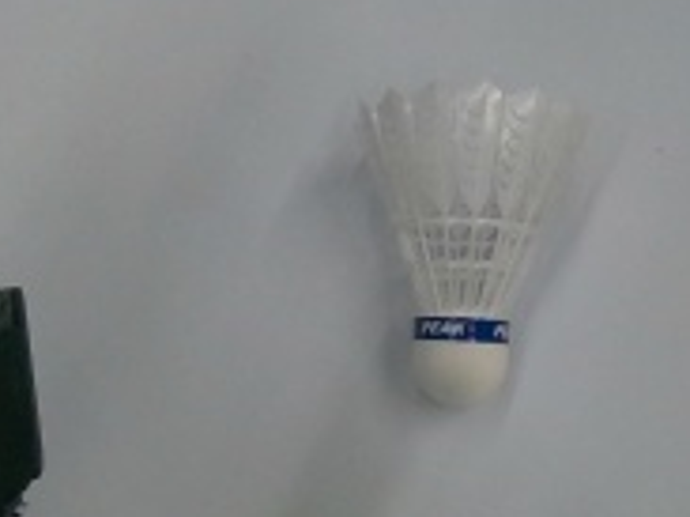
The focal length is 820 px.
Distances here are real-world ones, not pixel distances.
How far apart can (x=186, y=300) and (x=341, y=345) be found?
0.162ft

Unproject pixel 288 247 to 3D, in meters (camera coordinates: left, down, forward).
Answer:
(0.017, -0.003, 0.254)

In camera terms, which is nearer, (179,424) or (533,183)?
(533,183)

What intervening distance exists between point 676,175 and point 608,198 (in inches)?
0.91

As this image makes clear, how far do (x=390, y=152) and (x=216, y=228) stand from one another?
0.069 meters

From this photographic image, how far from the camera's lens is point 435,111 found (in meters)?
0.208

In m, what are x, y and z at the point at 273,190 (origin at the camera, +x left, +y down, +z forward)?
(0.023, -0.022, 0.262)

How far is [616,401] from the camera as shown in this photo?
22.9 centimetres

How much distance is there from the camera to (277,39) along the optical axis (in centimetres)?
28.4

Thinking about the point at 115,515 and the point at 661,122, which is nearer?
the point at 115,515

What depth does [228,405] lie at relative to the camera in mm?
237

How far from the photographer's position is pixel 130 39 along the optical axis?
0.944ft

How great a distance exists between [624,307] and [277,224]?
0.354 feet

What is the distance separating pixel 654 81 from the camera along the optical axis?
0.876 ft

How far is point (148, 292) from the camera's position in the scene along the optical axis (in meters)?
0.252

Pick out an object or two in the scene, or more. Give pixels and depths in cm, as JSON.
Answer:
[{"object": "shuttlecock", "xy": [469, 243], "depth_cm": 21.4}]

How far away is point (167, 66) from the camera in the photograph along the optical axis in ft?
0.927

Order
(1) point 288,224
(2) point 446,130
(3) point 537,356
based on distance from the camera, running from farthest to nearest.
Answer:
1. (1) point 288,224
2. (3) point 537,356
3. (2) point 446,130
